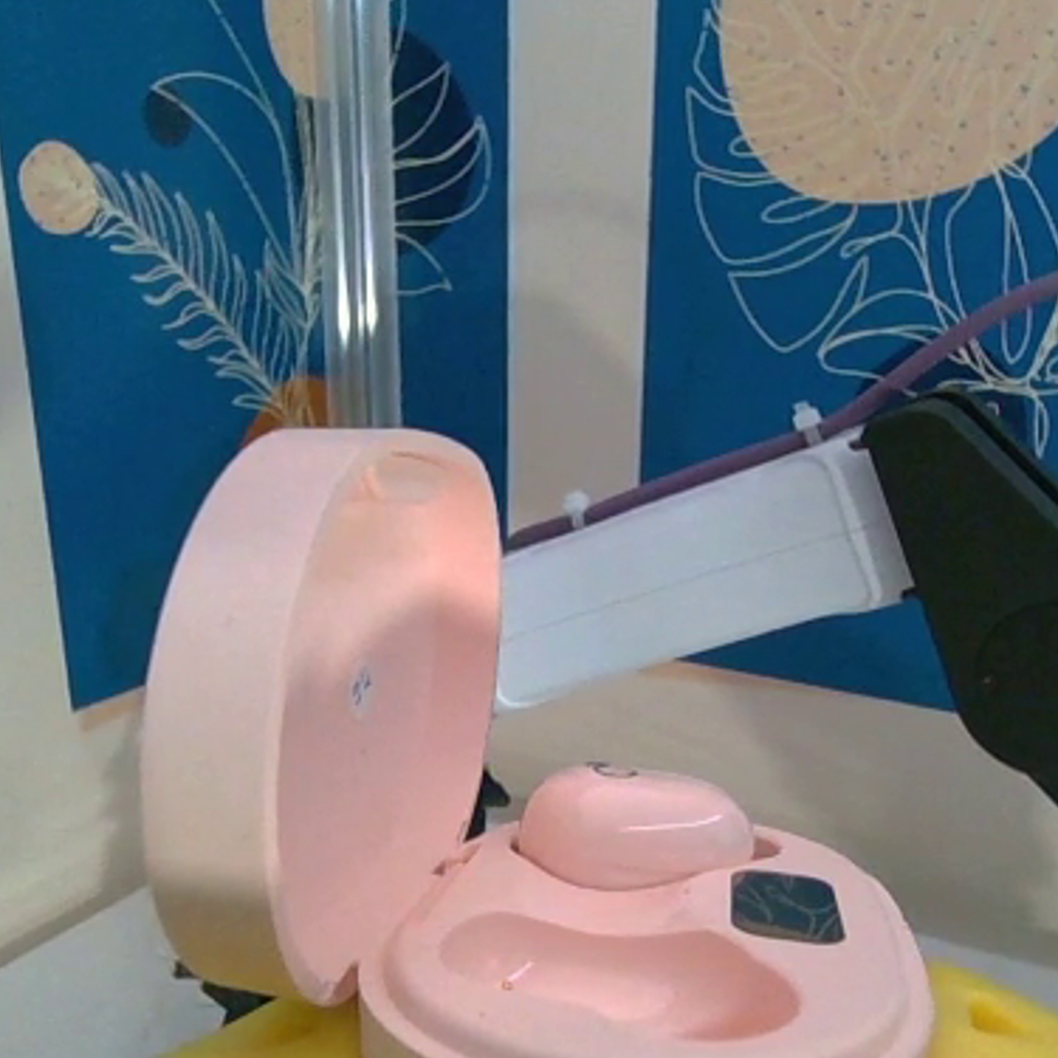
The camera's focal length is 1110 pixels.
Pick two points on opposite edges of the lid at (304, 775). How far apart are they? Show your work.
Real size ≈ 3.5 cm
Endpoints: (267, 990), (366, 429)
Size in pixels = √((366 - 267)² + (990 - 429)²) = 570 px
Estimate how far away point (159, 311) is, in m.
0.709
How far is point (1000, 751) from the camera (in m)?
0.343
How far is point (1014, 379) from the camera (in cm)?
67.5
